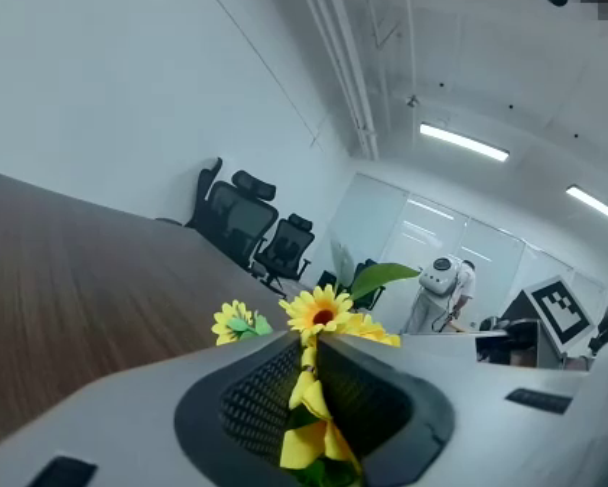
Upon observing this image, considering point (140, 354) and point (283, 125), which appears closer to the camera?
point (140, 354)

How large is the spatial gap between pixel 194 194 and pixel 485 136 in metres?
4.083

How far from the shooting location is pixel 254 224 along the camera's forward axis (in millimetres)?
1500

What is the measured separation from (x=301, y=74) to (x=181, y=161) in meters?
1.629

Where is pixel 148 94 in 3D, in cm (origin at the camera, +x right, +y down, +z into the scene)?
(-104.2, -94.5, 106.3)

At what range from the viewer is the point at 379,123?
3.546 metres

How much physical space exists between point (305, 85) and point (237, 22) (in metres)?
1.122

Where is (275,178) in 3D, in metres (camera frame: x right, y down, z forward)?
(-0.348, -0.769, 2.501)

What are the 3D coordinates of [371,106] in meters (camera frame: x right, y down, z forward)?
(1.187, -2.393, 3.265)

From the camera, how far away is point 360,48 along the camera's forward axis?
2.227 meters

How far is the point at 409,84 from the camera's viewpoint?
8.616 ft

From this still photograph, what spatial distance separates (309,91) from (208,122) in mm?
1403

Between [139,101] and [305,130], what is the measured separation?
1.930 metres

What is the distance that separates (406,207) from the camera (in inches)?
135.73

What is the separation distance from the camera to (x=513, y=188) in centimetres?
271.6

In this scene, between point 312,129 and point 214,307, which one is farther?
point 312,129

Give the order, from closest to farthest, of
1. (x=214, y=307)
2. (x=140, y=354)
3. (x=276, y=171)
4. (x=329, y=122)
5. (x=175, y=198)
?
(x=140, y=354)
(x=214, y=307)
(x=175, y=198)
(x=276, y=171)
(x=329, y=122)

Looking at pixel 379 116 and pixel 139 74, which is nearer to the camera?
pixel 139 74

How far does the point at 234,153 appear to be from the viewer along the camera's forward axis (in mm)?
1891

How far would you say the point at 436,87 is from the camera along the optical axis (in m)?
2.401

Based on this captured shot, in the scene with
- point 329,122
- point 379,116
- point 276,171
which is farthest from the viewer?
point 379,116

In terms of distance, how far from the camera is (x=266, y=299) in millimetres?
526

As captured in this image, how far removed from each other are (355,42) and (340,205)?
8.658 ft
